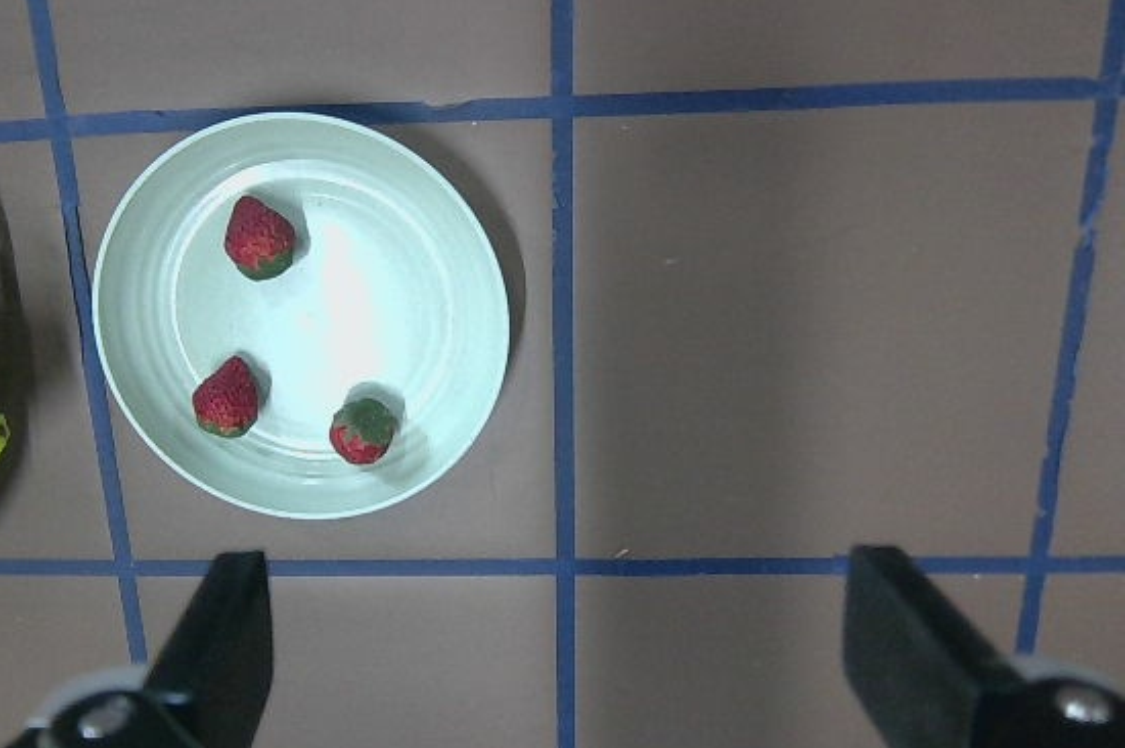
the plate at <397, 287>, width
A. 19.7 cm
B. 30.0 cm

A

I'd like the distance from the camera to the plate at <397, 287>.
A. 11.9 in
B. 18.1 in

B

